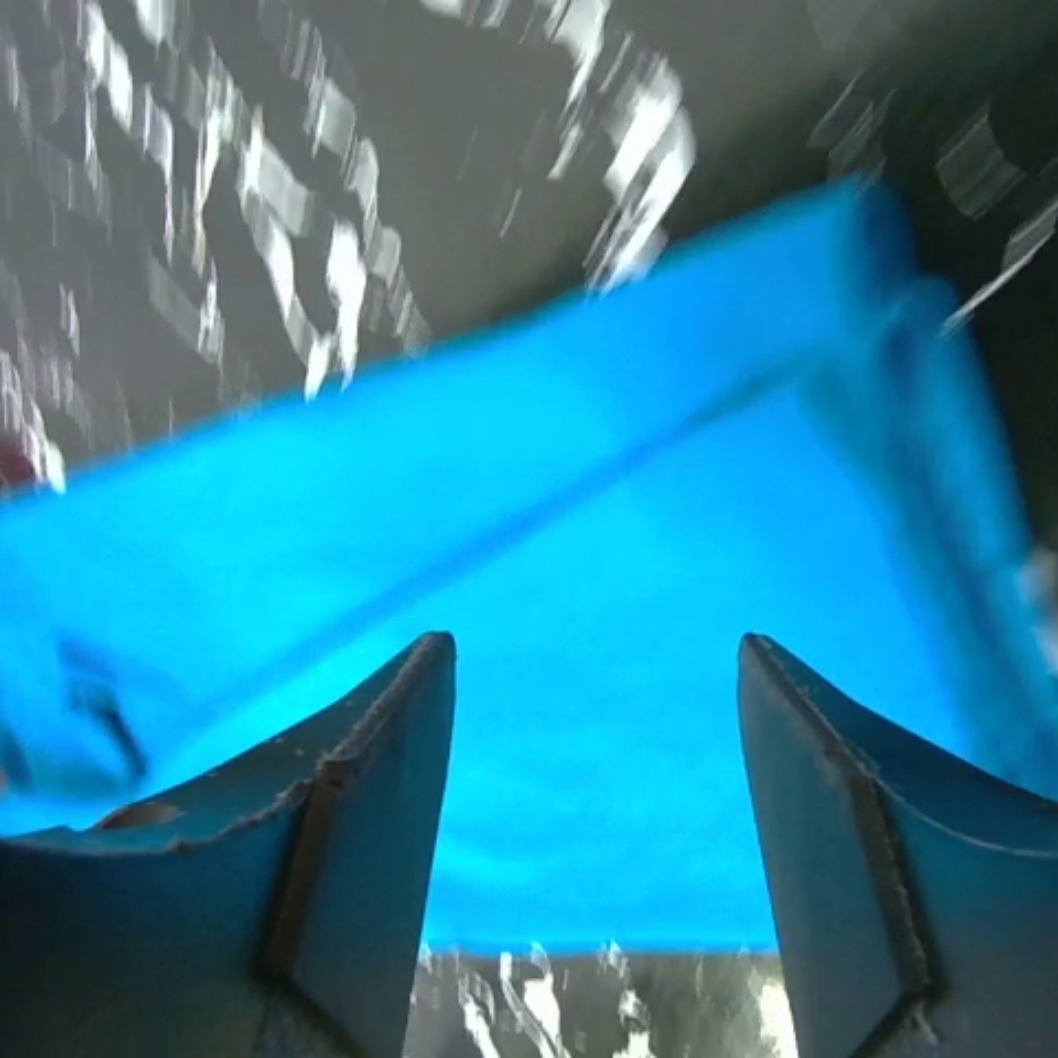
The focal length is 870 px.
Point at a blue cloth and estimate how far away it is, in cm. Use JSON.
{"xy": [642, 474], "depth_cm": 22.0}
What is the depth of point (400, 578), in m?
0.28
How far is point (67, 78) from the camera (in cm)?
29.2
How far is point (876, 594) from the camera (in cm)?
19.8
